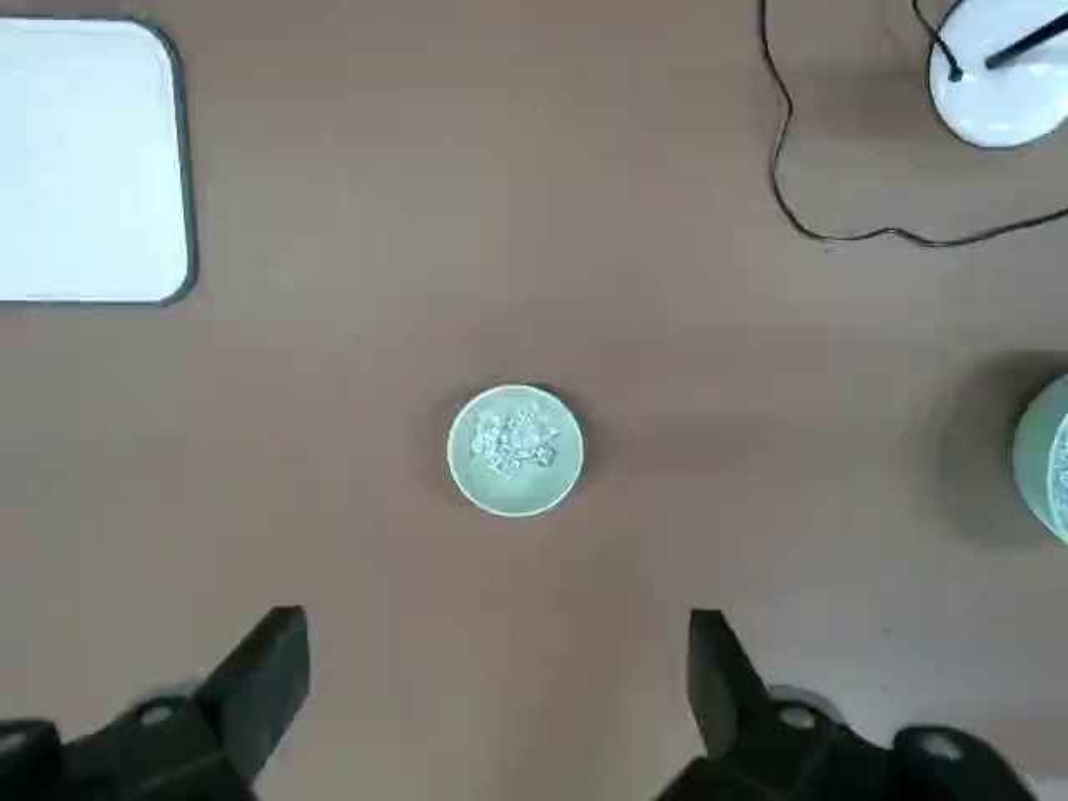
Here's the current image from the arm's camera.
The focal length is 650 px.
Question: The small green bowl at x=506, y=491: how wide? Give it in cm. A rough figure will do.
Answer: 12 centimetres

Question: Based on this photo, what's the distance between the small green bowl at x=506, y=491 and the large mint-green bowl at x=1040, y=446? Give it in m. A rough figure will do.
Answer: 0.47 metres

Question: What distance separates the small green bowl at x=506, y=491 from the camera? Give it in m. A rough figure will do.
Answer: 0.60 metres

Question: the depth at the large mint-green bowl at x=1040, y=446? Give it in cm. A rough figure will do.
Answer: 56 centimetres

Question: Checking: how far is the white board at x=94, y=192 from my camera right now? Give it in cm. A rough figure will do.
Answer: 58 centimetres

